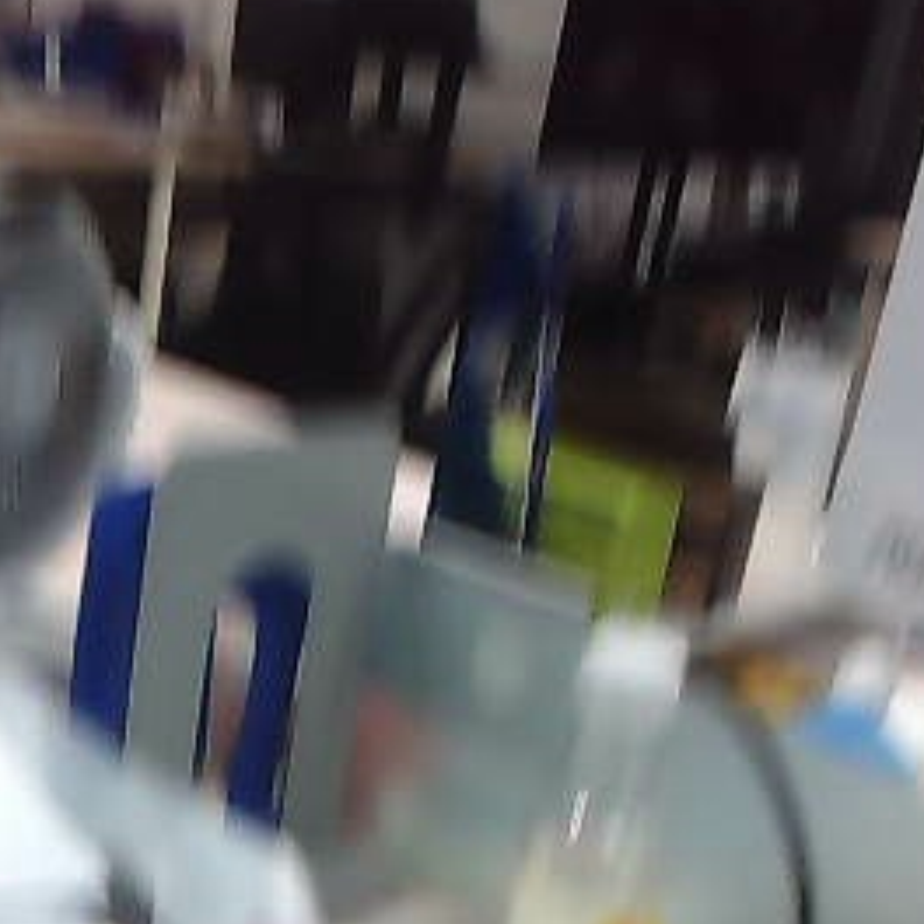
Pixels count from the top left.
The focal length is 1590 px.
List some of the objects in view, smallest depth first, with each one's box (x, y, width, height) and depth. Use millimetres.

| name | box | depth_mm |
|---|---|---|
| blue plastic object | [794, 700, 120, 80] | 946 |
| green box | [494, 416, 188, 196] | 952 |

